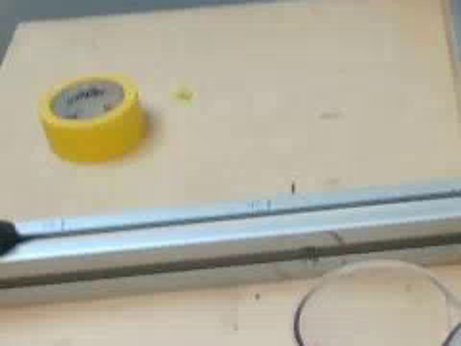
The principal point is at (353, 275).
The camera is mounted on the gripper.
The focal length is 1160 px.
Question: Could you estimate the x, y, z coordinates of the yellow tape roll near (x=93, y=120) relative to the camera? I'd like them in centimeters, and the axes are x right, y forward, z up.
Answer: (-14.0, 62.9, 8.4)

